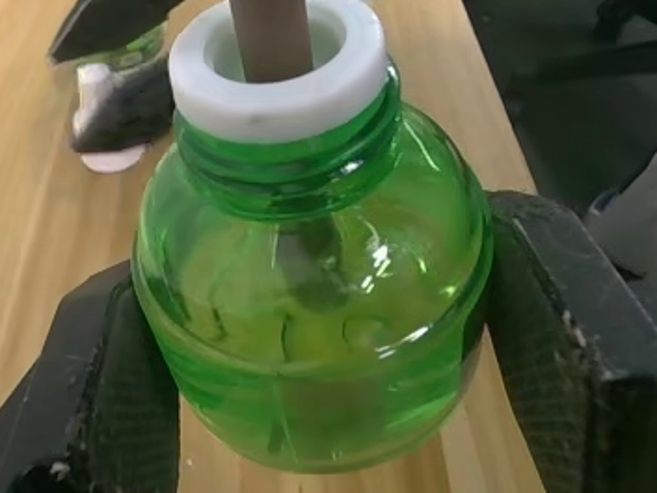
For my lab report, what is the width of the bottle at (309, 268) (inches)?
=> Something like 1.6 in.
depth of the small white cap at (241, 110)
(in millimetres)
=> That's 67 mm.
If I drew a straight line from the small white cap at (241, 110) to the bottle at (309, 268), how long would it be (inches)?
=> About 0.7 in apart.
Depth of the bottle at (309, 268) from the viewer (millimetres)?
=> Around 76 mm.
